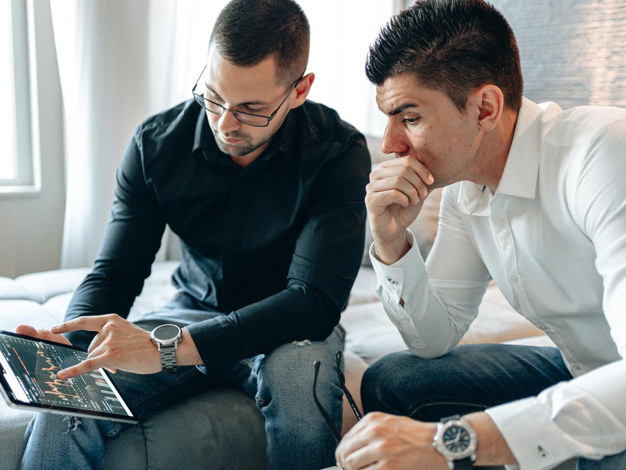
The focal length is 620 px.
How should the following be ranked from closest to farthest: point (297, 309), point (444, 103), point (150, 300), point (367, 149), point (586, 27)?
point (444, 103), point (297, 309), point (367, 149), point (150, 300), point (586, 27)

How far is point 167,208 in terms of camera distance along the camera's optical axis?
4.83 feet

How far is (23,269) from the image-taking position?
106 inches

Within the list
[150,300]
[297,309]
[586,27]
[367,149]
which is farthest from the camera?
[586,27]

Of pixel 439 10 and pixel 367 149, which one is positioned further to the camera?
pixel 367 149

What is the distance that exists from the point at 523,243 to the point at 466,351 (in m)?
0.33

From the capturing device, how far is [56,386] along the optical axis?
0.97 metres

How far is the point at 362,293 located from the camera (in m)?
2.15

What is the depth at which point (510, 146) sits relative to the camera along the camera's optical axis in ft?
3.68

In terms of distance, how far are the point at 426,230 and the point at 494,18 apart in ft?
3.87

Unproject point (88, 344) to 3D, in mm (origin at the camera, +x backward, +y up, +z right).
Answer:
(-1286, -227, -468)

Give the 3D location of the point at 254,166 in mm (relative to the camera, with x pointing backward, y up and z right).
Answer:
(-1430, 158, -137)

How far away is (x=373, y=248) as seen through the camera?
1.22m

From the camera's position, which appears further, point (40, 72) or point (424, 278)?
point (40, 72)

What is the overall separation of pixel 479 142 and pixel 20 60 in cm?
219

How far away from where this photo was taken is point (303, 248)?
52.6 inches

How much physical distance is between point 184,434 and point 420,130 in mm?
766

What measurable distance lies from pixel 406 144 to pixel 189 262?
2.33 feet

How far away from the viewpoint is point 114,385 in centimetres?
112

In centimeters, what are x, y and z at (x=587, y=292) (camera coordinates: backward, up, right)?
(-106, -10, 48)

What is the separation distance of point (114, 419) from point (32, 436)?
18 centimetres

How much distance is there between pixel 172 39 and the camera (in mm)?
2663

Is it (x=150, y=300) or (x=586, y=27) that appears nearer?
(x=150, y=300)
